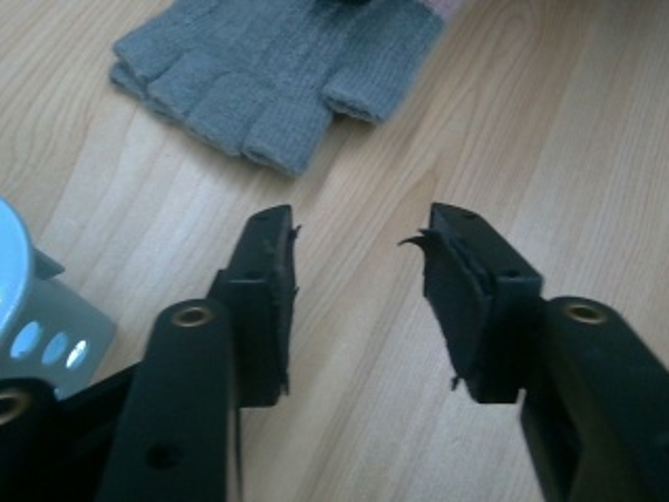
[INFO] pixel (61, 63)/pixel (314, 377) closer to camera: Pixel (314, 377)
[INFO] farther from viewpoint pixel (356, 381) vs pixel (571, 208): Pixel (571, 208)
[INFO] which nearer pixel (164, 293) vs pixel (605, 28): Pixel (164, 293)
[INFO] estimated depth of pixel (113, 362): 15.5 centimeters
